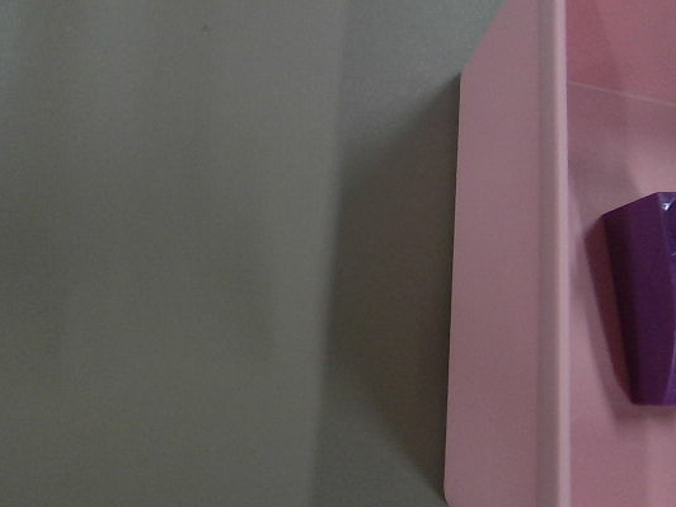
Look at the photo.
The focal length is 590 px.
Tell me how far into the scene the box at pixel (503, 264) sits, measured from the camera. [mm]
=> 224
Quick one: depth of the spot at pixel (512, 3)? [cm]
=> 24.9
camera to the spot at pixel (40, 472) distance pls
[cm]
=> 23.0
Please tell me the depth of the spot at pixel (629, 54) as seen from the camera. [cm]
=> 30.3
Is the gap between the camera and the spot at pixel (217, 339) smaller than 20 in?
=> Yes.
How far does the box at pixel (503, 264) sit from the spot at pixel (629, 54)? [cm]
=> 15.6
